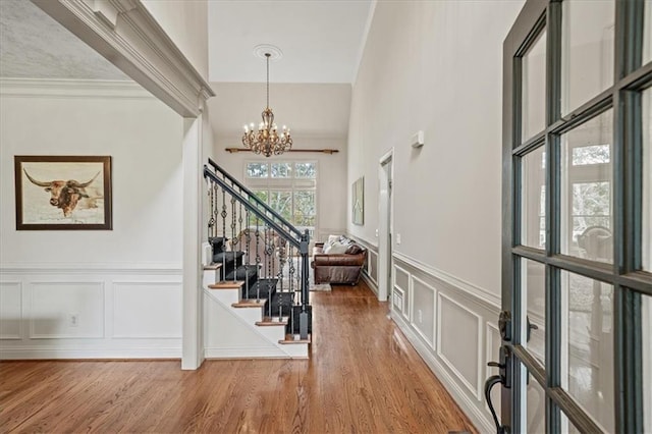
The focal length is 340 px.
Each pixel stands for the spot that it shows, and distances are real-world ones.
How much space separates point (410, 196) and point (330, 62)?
198 inches

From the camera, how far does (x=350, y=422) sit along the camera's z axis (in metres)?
2.23

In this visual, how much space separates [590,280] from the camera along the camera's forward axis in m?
0.68

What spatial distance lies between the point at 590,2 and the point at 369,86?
5.81 metres

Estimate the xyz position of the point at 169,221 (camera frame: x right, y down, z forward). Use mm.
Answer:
(-1505, 44, 3232)

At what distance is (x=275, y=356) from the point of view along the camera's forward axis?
3193mm

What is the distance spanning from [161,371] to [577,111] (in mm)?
3394

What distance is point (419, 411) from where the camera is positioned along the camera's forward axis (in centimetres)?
235

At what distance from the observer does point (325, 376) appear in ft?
9.38

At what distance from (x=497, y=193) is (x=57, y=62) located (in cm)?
355

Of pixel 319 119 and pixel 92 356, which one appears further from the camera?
pixel 319 119

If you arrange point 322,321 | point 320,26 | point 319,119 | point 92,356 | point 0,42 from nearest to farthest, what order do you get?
point 0,42, point 92,356, point 322,321, point 320,26, point 319,119

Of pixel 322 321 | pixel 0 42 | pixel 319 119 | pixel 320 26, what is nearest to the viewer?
pixel 0 42

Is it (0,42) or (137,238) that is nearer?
(0,42)

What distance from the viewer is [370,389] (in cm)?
265

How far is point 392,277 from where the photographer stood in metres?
4.44

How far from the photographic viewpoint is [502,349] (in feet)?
3.51

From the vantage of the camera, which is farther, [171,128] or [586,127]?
[171,128]

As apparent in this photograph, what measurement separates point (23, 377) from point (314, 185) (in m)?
7.94

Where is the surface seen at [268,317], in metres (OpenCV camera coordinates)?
(-0.57, 1.00, 3.33)

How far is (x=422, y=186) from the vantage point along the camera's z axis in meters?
3.24

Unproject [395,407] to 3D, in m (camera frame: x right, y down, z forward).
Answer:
(0.50, 1.36, 2.41)

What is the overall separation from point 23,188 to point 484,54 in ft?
13.2
